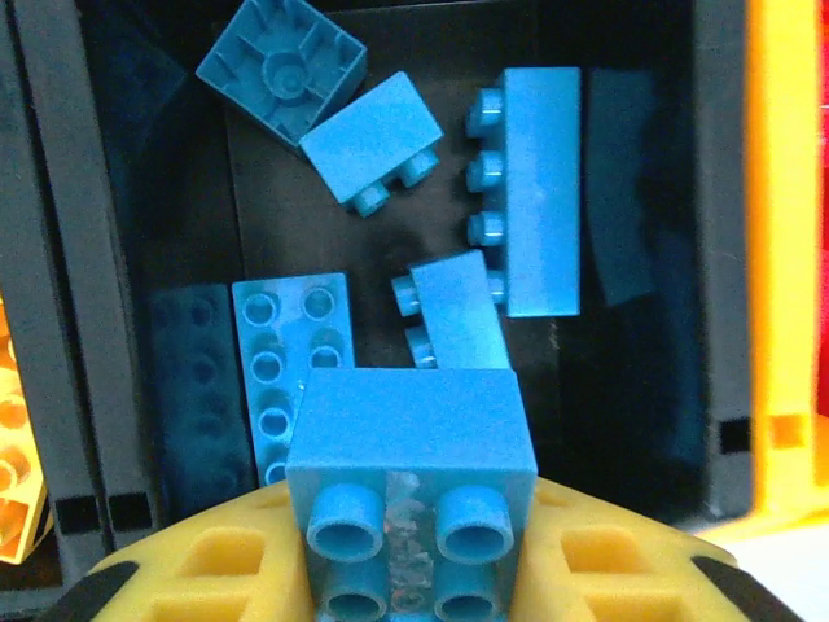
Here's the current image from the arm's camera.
**Question:** If we only count the gripper's forward direction, how far is the blue lego at (525, 119) from the fingertips?
**Answer:** roughly 6.7 cm

**Question:** left or right to line up w/ the blue lego at (525, 119)?
**Answer:** right

**Question:** I need to know whether the small blue brick at (412, 469) is less than 2 cm from the hand's fingertips. True or false?
**Answer:** false

